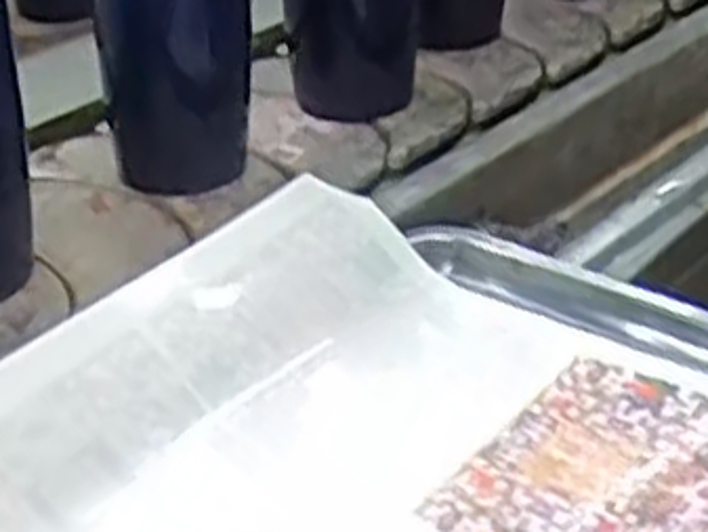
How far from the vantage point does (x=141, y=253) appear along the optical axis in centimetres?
68.9

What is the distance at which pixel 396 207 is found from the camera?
728 mm

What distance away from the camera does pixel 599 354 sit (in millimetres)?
618

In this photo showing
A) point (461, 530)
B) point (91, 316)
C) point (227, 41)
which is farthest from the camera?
point (227, 41)

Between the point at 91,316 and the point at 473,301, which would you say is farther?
the point at 473,301

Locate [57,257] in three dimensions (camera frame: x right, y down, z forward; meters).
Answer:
(-0.154, -0.004, 0.702)

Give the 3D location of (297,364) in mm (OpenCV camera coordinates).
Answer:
(-26, 44, 617)

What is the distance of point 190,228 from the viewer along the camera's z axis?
2.364 ft

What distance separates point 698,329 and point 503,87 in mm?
292

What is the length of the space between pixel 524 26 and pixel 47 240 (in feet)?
1.367

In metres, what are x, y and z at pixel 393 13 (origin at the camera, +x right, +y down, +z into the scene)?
(0.024, -0.154, 0.821)

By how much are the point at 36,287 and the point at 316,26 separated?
0.248 meters

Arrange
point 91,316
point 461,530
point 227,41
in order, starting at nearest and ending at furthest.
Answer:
1. point 461,530
2. point 91,316
3. point 227,41

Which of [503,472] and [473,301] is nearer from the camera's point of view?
[503,472]

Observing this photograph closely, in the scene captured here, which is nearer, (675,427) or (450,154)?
(675,427)

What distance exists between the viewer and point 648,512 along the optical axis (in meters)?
0.522

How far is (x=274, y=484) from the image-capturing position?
57.4 centimetres

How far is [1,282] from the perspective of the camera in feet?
2.193

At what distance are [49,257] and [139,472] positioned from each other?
17.6 centimetres

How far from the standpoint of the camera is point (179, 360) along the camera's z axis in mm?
604

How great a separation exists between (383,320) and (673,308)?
13.4cm

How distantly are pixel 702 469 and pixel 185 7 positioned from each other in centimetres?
36.1

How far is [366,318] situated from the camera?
2.122 feet
